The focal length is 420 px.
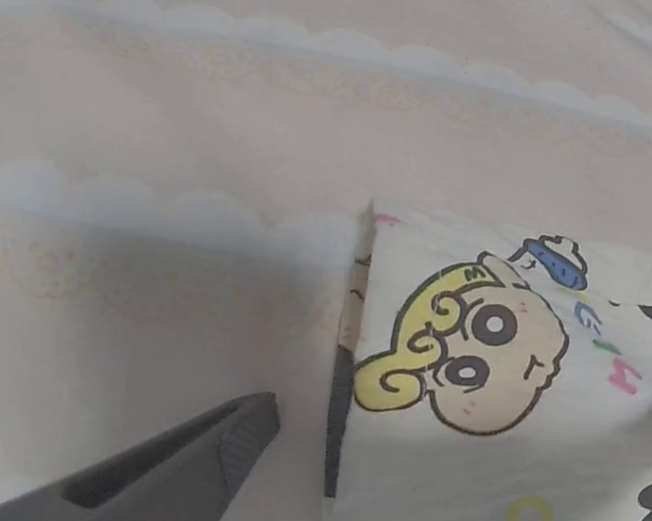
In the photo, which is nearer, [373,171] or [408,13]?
[373,171]

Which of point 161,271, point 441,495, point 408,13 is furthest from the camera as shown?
point 408,13

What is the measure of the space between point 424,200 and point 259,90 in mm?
63

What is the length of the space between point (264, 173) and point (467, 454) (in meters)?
0.09

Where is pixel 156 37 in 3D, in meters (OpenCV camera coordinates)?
(-0.063, -0.073, 0.139)

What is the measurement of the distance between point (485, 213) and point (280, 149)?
0.204 feet

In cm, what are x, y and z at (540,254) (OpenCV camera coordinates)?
(5.4, 0.0, 9.9)

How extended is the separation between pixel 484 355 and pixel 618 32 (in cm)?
19.4

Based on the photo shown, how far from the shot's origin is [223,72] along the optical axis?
0.13 meters

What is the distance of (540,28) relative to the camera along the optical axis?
15.5 centimetres

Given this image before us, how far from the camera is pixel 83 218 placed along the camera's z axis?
0.368ft

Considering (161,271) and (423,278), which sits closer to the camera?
(423,278)

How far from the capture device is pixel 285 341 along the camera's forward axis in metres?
0.10

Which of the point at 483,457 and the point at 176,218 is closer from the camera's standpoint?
the point at 483,457

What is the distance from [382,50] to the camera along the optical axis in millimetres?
141

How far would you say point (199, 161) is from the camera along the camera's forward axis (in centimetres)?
12.0

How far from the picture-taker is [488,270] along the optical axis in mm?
88

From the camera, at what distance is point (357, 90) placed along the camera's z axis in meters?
0.13

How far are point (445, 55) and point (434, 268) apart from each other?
0.10 metres

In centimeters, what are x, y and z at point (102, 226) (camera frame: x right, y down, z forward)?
(-5.9, -0.7, 11.2)

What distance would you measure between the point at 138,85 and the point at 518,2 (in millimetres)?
165

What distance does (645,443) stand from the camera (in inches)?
3.25

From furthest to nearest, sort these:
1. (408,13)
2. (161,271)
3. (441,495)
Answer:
(408,13) > (161,271) > (441,495)
